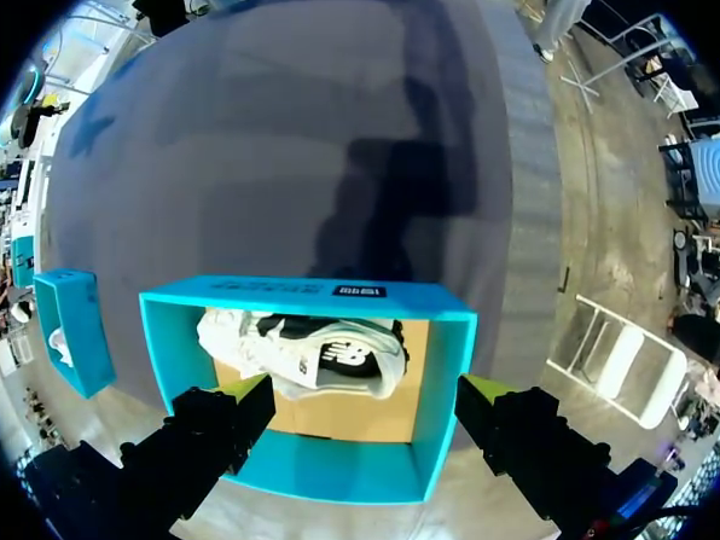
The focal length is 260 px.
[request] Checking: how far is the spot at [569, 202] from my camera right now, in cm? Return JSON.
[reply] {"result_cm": 98.9}
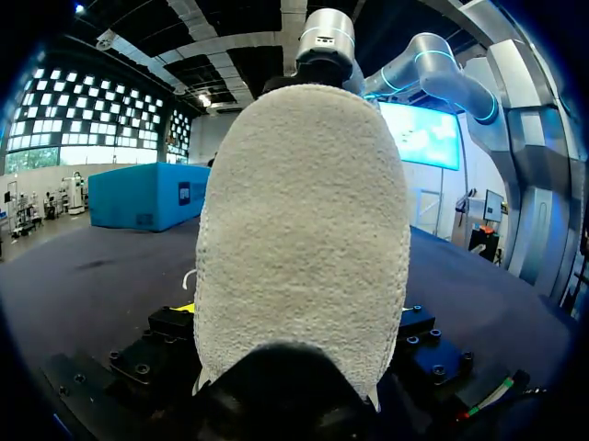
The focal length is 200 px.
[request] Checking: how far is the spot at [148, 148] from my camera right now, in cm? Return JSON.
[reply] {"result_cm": 417.3}
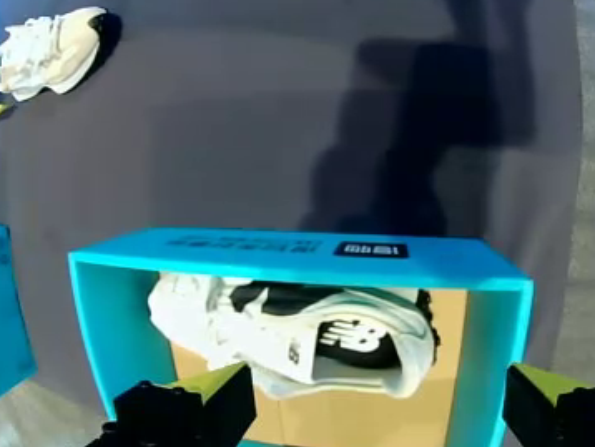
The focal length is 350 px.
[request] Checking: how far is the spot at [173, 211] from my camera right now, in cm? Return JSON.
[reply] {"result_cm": 39.2}
